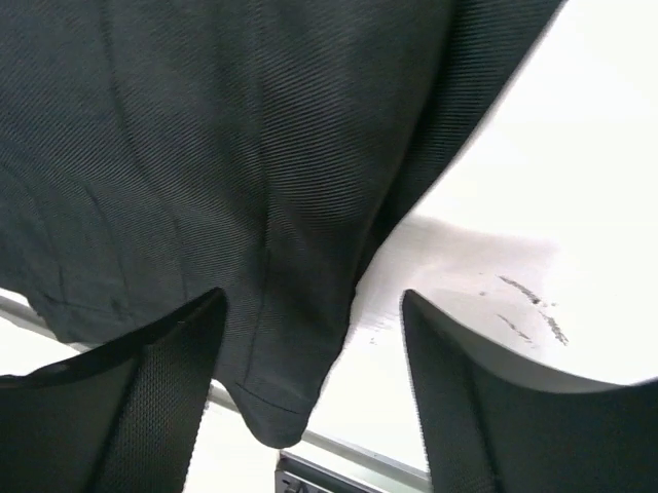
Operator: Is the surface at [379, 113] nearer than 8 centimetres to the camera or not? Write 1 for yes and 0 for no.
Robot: 0
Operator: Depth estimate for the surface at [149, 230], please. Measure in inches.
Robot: Roughly 7.7 inches.
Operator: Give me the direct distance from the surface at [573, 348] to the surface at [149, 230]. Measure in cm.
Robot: Roughly 19.0 centimetres.
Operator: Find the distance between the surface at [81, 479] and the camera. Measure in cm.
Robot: Roughly 6.7 centimetres.
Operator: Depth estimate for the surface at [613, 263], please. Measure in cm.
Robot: Roughly 12.5 centimetres.
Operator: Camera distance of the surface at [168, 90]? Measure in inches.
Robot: Roughly 5.6 inches.
